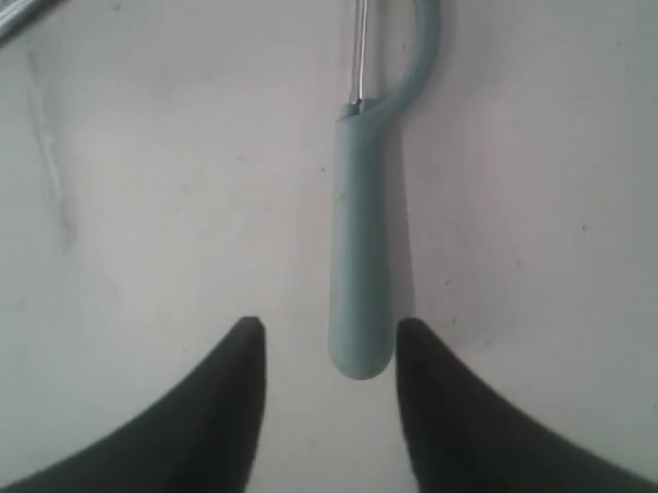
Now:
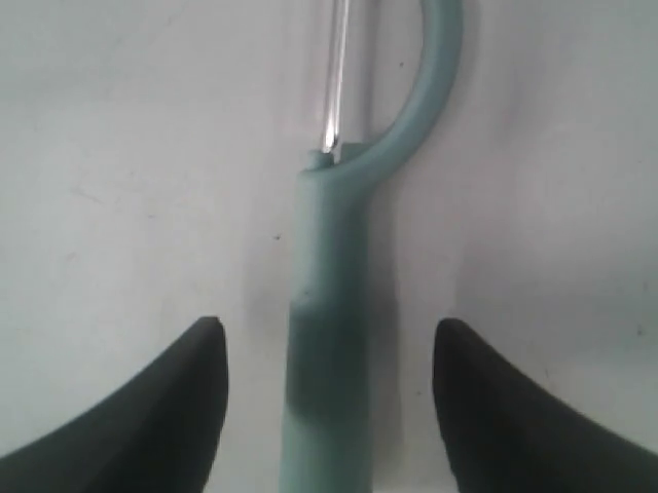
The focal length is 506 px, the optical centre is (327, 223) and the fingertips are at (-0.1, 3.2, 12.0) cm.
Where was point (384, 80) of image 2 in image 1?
[391, 56]
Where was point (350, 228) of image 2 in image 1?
[370, 155]
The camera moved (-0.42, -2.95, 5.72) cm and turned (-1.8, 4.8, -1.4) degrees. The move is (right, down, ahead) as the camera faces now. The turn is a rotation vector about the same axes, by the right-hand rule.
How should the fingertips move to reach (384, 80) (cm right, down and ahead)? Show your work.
In image 1: (391, 56)
Lens distortion: small
Without the rotation = (391, 56) rotated by (1.8, -4.8, 1.4) degrees = (353, 41)
Parallax in y = 41 - 80 = -39 px
Pixels from centre = 41 - 223 = -182 px
Depth = (focal length * move down - pixels from centre * move ahead) / parallax = (506 * (-2.95) - (-182) * 5.72) / (-39) = (-1492.7 - (-1041.04)) / (-39) = -451.66 / (-39) = 11.6 cm
Right of the camera = (x - centre x) * depth / focal length = (384 - 327) * 11.6 / 506 = 1.3 cm
Down from the camera = (y - centre y) * depth / focal length = (80 - 223) * 11.6 / 506 = -3.3 cm
From the fingertips = (right, down, depth) - fingertips = (1.3, -3.3, 11.6) - (-0.1, 3.2, 12.0) = (1.4, -6.5, -0.4) cm
Between the fingers? no
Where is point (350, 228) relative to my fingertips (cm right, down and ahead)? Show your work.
In image 1: (370, 155)
Lens distortion: small
Without the rotation = (370, 155) rotated by (1.8, -4.8, 1.4) degrees = (329, 140)
Parallax in y = 140 - 228 = -88 px
Pixels from centre = 140 - 223 = -83 px
Depth = (focal length * move down - pixels from centre * move ahead) / parallax = (506 * (-2.95) - (-83) * 5.72) / (-88) = (-1492.7 - (-474.76)) / (-88) = -1017.94 / (-88) = 11.6 cm
Right of the camera = (x - centre x) * depth / focal length = (350 - 327) * 11.6 / 506 = 0.5 cm
Down from the camera = (y - centre y) * depth / focal length = (228 - 223) * 11.6 / 506 = 0.1 cm
From the fingertips = (right, down, depth) - fingertips = (0.5, 0.1, 11.6) - (-0.1, 3.2, 12.0) = (0.6, -3.1, -0.4) cm
Between the fingers? no
